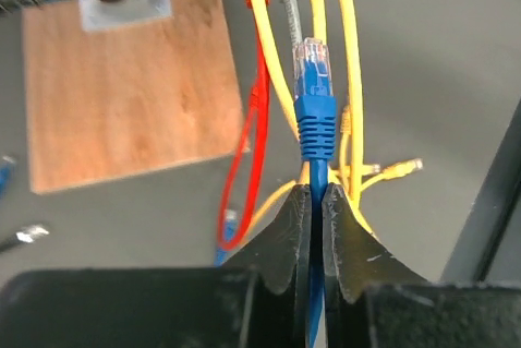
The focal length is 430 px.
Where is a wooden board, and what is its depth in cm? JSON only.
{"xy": [136, 98], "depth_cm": 45.8}
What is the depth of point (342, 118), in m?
0.47
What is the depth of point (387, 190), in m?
0.46
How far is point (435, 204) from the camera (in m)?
0.46
